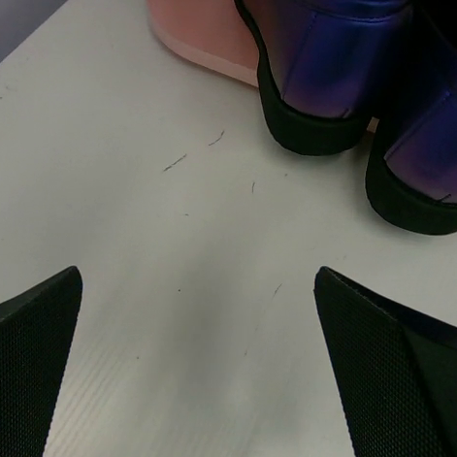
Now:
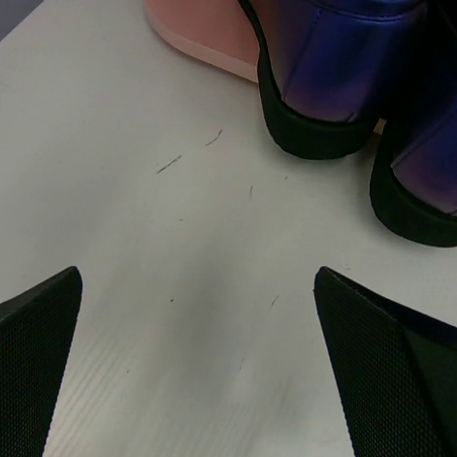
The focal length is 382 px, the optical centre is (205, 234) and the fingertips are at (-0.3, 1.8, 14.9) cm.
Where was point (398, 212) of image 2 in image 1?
[392, 201]
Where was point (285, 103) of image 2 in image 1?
[284, 101]
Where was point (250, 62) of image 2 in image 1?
[250, 67]
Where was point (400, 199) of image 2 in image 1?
[393, 189]
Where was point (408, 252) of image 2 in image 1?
[402, 241]
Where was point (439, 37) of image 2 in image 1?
[424, 37]
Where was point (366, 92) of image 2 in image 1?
[359, 90]
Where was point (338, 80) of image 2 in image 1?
[333, 78]
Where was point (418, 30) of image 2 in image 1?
[405, 31]
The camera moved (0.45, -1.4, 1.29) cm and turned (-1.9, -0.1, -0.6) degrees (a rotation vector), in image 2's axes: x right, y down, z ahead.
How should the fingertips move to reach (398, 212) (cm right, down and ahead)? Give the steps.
Match in image 1: (392, 201)
Lens distortion: small
Without the rotation = (392, 201) rotated by (1.9, 0.1, 0.6) degrees = (394, 190)
Shift in y = 190 − 212 = -22 px
Pixels from centre = 190 − 234 = -44 px
Depth = (focal length × move down − pixels from centre × move ahead) ÷ shift = (382 × (-1.4) − (-44) × 1.29) ÷ (-22) = (-534.8 − (-56.76)) ÷ (-22) = -478.04 ÷ (-22) = 21.7 cm
Right of the camera = (x − centre x) × depth ÷ focal length = (398 − 205) × 21.7 ÷ 382 = 11.0 cm
Down from the camera = (y − centre y) × depth ÷ focal length = (212 − 234) × 21.7 ÷ 382 = -1.2 cm
From the fingertips = (right, down, depth) − fingertips = (11.0, -1.2, 21.7) − (-0.3, 1.8, 14.9) = (11.3, -3.0, 6.8) cm
Between the fingers? no
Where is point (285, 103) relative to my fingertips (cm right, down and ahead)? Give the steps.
Match in image 1: (284, 101)
Lens distortion: small
Without the rotation = (284, 101) rotated by (1.9, 0.1, 0.6) degrees = (287, 87)
Shift in y = 87 − 103 = -16 px
Pixels from centre = 87 − 234 = -147 px
Depth = (focal length × move down − pixels from centre × move ahead) ÷ shift = (382 × (-1.4) − (-147) × 1.29) ÷ (-16) = (-534.8 − (-189.63)) ÷ (-16) = -345.17 ÷ (-16) = 21.6 cm
Right of the camera = (x − centre x) × depth ÷ focal length = (285 − 205) × 21.6 ÷ 382 = 4.5 cm
Down from the camera = (y − centre y) × depth ÷ focal length = (103 − 234) × 21.6 ÷ 382 = -7.4 cm
From the fingertips = (right, down, depth) − fingertips = (4.5, -7.4, 21.6) − (-0.3, 1.8, 14.9) = (4.8, -9.2, 6.7) cm
Between the fingers? no
